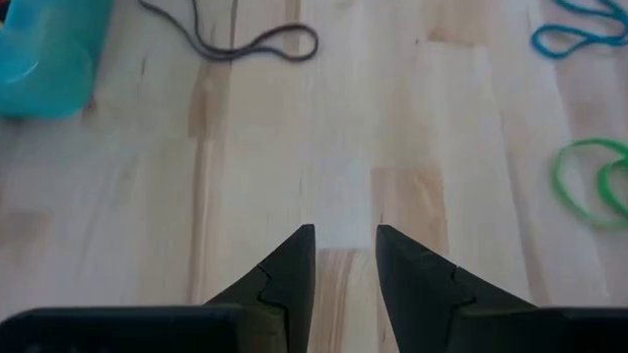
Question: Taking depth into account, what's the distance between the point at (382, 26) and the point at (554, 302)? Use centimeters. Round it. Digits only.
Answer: 20

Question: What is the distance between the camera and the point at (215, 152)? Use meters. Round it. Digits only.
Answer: 0.20

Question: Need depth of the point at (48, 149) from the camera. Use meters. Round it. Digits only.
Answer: 0.19

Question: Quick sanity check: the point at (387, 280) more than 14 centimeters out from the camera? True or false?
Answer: false

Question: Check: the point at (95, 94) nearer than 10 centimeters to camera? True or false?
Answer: false

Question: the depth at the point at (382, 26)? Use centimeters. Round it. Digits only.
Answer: 23

